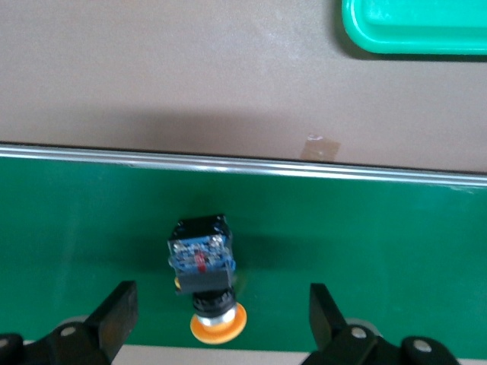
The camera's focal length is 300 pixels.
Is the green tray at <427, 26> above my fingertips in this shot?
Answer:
Yes
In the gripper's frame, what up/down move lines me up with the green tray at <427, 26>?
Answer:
Up by 16.9 centimeters
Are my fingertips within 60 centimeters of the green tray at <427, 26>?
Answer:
Yes
